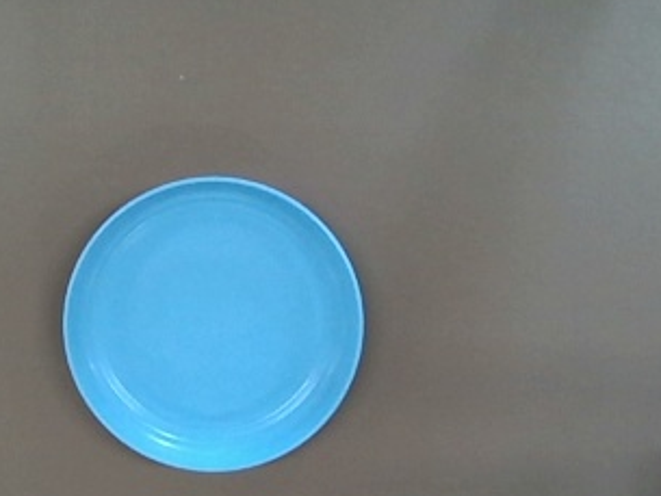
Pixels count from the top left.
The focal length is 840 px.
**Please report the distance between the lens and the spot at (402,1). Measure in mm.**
571 mm

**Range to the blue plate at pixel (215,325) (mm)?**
567 mm

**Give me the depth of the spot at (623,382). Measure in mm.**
616 mm

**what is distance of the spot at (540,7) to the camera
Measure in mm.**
585 mm

